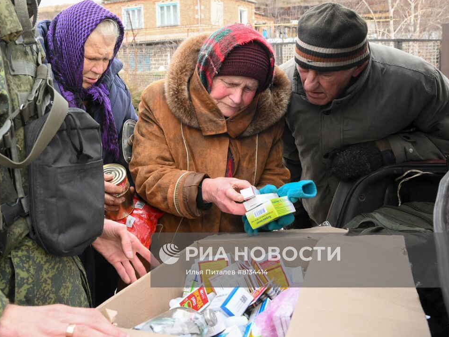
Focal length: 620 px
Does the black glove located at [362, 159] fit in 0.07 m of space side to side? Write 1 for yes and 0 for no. 0
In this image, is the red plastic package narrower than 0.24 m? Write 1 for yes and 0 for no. 1
